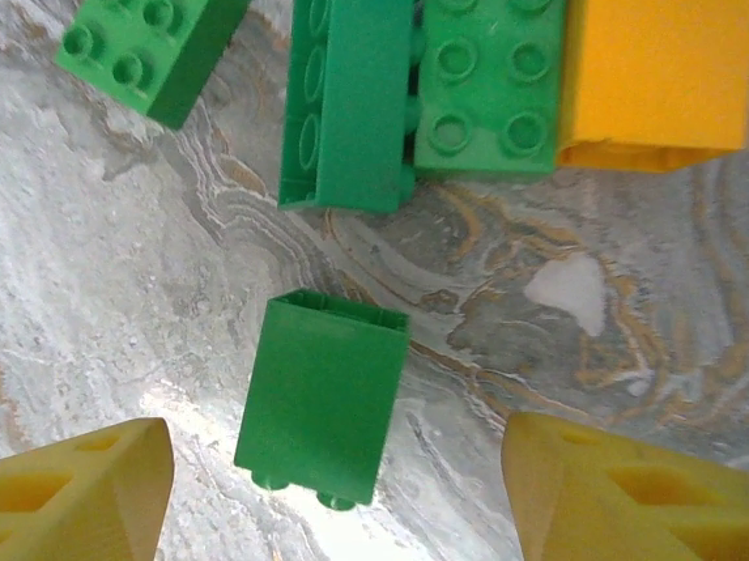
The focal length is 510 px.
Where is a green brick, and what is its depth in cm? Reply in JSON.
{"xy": [489, 86], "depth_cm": 11.6}
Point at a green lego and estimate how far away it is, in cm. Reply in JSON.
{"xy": [164, 8], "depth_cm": 12.9}
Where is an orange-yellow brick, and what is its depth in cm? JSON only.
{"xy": [654, 100], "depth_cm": 9.9}
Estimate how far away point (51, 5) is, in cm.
15.6
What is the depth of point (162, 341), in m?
0.149
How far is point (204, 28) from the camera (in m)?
0.133
